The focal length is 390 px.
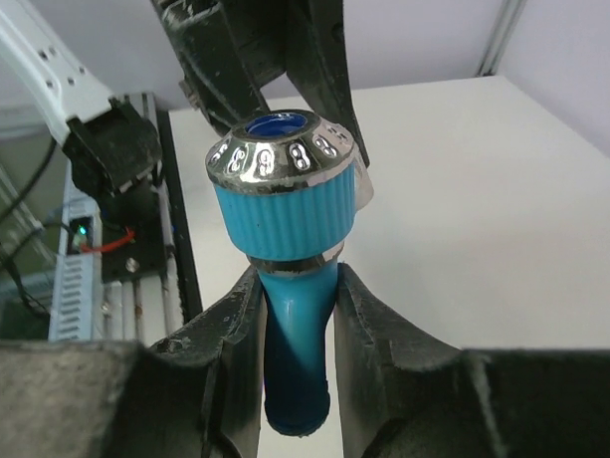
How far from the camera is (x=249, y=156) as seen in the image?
0.09 m

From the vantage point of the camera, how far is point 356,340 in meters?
0.08

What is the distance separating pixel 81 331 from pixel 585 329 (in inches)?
21.33

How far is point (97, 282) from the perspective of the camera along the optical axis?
431 millimetres

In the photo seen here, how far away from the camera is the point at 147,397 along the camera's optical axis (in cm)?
3.7

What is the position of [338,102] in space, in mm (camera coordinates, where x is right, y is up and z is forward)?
(18, 66, 201)

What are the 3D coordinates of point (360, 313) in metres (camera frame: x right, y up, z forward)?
(0.014, -0.021, 0.095)

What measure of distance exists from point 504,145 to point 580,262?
0.816 feet

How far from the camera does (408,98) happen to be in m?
0.74

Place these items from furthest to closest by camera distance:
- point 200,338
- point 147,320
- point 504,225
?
point 504,225 → point 147,320 → point 200,338

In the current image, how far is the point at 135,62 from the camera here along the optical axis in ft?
2.16

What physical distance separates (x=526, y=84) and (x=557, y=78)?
7.2cm

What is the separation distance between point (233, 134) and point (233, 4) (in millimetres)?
96

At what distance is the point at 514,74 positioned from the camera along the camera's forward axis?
32.48 inches

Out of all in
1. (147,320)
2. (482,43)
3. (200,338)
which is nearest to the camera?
(200,338)

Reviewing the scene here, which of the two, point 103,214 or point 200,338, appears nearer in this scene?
point 200,338

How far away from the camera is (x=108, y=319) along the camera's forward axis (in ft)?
1.33

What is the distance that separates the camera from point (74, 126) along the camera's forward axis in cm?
36.2

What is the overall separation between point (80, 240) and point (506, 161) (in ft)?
2.08

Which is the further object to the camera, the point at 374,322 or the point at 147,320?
the point at 147,320

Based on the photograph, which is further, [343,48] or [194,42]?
[343,48]

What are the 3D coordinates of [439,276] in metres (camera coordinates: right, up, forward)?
(0.162, -0.057, 0.467)

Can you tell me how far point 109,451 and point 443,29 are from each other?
92.0 centimetres
